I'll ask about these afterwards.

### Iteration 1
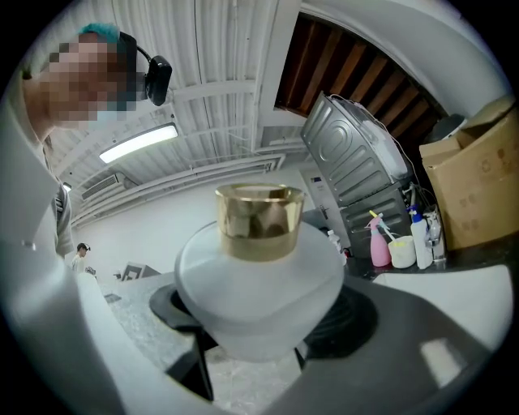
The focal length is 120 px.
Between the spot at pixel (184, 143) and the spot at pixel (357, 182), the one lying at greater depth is the spot at pixel (184, 143).

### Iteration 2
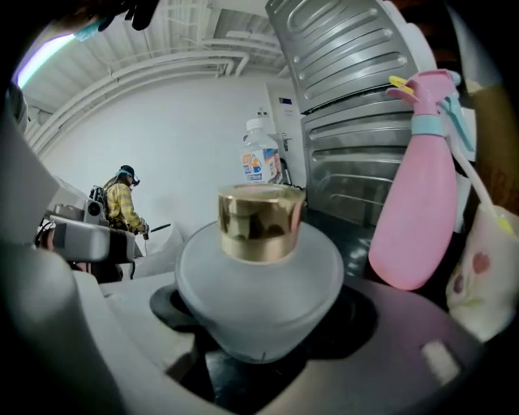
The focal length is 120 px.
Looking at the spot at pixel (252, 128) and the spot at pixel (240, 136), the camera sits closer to the spot at pixel (252, 128).
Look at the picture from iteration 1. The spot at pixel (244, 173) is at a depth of 8 feet.
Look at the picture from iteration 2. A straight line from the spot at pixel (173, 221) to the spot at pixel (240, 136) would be 5 feet long.
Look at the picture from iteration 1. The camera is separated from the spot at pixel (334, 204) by 9 feet.
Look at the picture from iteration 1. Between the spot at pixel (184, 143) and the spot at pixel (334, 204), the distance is 11 feet.
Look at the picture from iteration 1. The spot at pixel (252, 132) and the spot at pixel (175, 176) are 5 feet apart.
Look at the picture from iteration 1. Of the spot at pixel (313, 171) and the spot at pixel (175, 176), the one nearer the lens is the spot at pixel (175, 176).
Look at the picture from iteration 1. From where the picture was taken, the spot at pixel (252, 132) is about 6 feet away.
